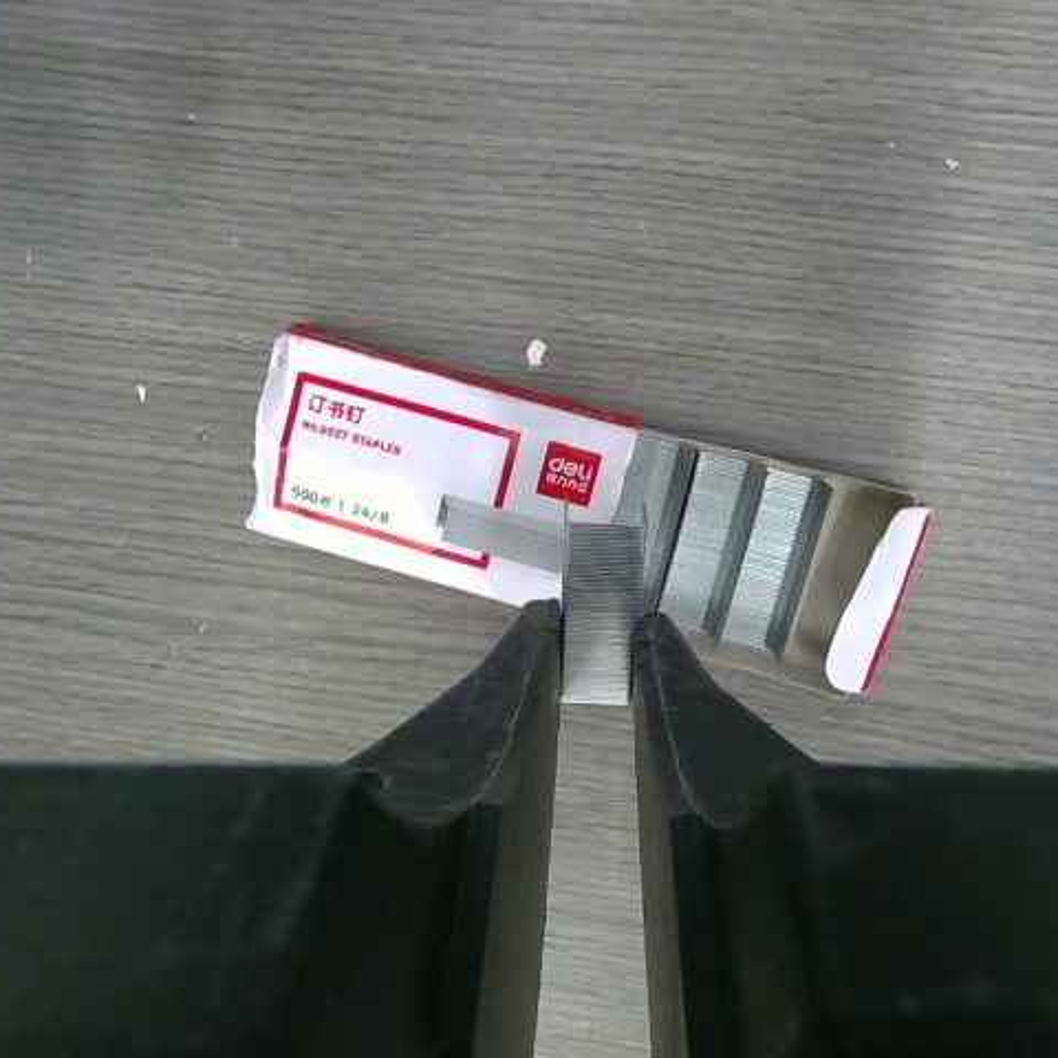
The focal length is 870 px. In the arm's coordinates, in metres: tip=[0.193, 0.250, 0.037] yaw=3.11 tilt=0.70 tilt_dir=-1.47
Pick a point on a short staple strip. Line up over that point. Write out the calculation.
Short staple strip: at (602, 578)
Spot straight below the gripper: (595, 632)
Error right in the picture ≈ 0.003 m
Error up in the picture ≈ 0.012 m
Picture right, in the arm's axes = (cos(yaw), sin(yaw)) = (cos(3.11), sin(3.11)) = (-1.000, 0.032)
Picture up, in the arm's axes = (-sin(yaw), cos(yaw)) = (-0.032, -1.000)
Move = error right × picture right + error up × picture up = 0.003 × (-1.000, 0.032) + 0.012 × (-0.032, -1.000) = (-0.003, -0.012) m
New position = tip + move = (0.193, 0.250) + (-0.003, -0.012) = (0.190, 0.238) m
Distance to move = √((-0.003)² + (-0.012)²) = 0.012 m
Lined up already (within 0.02 m)? 0.012 < 0.02, so yes
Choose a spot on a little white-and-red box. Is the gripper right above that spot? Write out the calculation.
Little white-and-red box: at (400, 452)
Spot straight below the gripper: (595, 632)
Error right in the picture ≈ -0.037 m
Error up in the picture ≈ 0.030 m
Picture right, in the arm's axes = (cos(yaw), sin(yaw)) = (cos(3.11), sin(3.11)) = (-1.000, 0.032)
Picture up, in the arm's axes = (-sin(yaw), cos(yaw)) = (-0.032, -1.000)
Move = error right × picture right + error up × picture up = -0.037 × (-1.000, 0.032) + 0.030 × (-0.032, -1.000) = (0.036, -0.031) m
New position = tip + move = (0.193, 0.250) + (0.036, -0.031) = (0.229, 0.219) m
Distance to move = √(0.036² + (-0.031)²) = 0.048 m
Lined up (within 0.02 m)? 0.048 ≥ 0.02, so no
